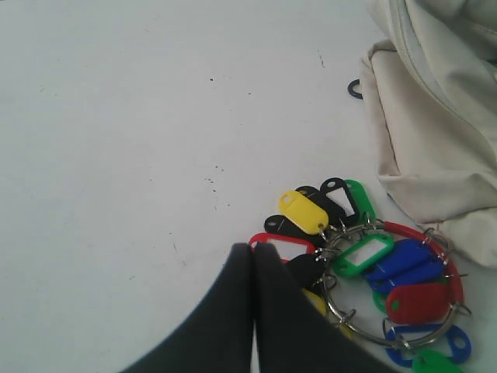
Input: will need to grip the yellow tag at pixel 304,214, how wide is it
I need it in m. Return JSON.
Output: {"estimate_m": 0.020}
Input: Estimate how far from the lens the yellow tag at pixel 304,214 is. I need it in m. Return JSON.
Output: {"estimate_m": 0.278}
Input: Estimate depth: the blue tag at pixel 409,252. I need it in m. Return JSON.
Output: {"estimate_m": 0.252}
